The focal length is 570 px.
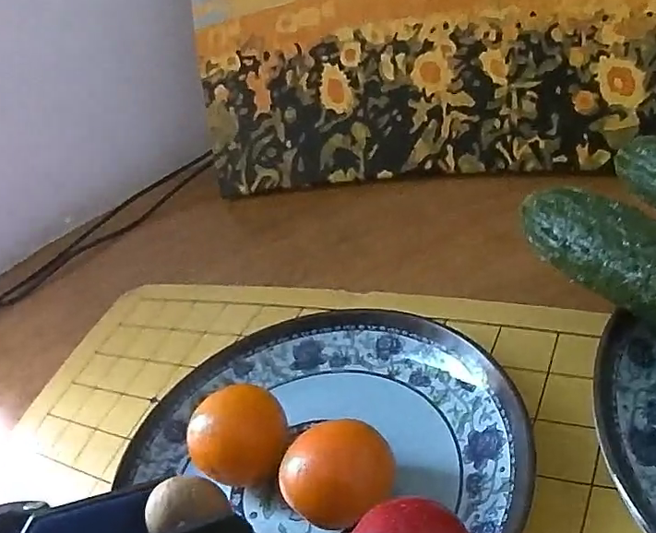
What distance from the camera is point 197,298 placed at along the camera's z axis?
308 millimetres

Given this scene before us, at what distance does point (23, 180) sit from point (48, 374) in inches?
9.61

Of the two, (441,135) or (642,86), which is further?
(441,135)

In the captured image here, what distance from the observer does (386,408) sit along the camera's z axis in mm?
195

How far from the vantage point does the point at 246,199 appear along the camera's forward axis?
0.408 meters

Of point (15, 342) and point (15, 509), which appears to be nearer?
point (15, 509)

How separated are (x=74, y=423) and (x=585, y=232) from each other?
0.241m

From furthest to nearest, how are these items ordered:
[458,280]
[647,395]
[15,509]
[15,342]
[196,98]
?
1. [196,98]
2. [15,342]
3. [458,280]
4. [647,395]
5. [15,509]

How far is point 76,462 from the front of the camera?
0.758ft

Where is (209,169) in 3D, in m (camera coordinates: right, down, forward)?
(-0.103, -0.087, 0.485)

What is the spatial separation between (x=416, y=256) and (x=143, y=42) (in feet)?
1.063

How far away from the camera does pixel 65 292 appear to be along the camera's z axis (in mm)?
394

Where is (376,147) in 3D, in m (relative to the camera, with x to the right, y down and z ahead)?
(0.029, -0.077, 0.357)

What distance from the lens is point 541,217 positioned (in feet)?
0.615

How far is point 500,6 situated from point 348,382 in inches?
9.28

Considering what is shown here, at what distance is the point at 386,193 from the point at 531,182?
0.089 metres

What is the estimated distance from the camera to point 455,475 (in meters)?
0.163

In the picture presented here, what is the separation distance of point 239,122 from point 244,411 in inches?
10.43

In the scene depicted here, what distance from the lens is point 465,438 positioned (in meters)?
0.172

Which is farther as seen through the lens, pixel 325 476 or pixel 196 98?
pixel 196 98

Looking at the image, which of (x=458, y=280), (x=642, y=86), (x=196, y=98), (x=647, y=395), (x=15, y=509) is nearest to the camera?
(x=15, y=509)

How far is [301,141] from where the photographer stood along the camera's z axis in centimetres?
37.8

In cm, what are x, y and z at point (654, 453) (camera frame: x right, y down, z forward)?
(9.6, 5.2, 14.1)
